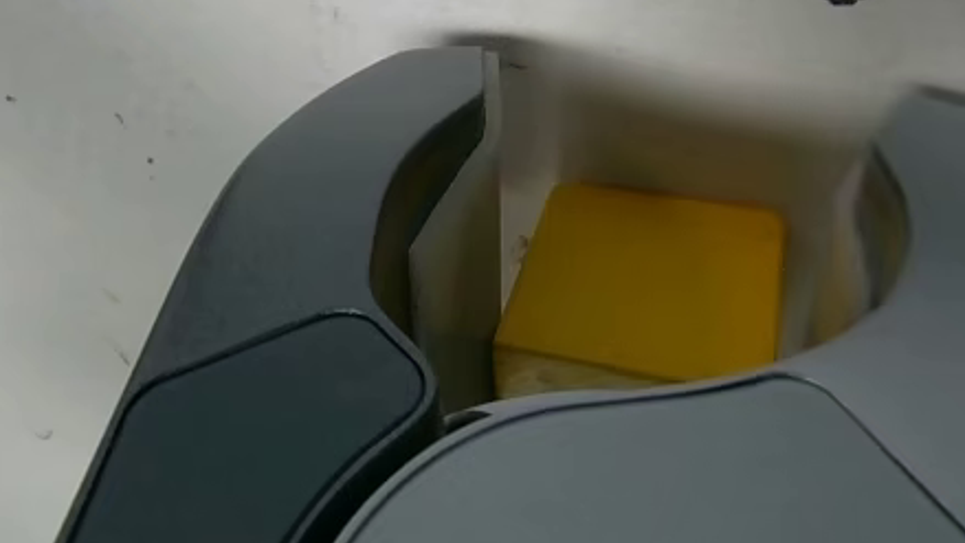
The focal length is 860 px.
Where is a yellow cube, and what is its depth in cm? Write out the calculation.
Pixel: (645, 286)
Edges: (513, 290), (783, 290)
Size in the image = 783 - 513 = 270 px
Actual size ≈ 3.9 cm
Distance from the camera = focal length × actual size / size in the image = 860 × 3.9 / 270 = 12.4 cm
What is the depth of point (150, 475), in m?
0.066
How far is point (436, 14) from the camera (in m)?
0.138
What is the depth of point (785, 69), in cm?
12.4
